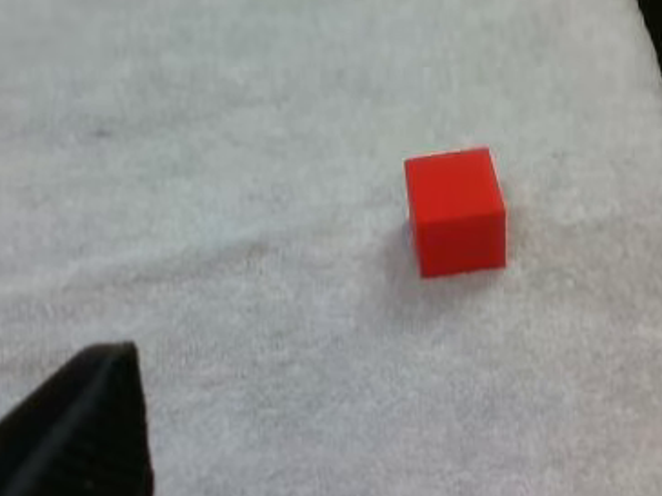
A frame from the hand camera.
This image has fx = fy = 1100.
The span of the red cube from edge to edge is 40 mm.
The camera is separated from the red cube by 485 mm.
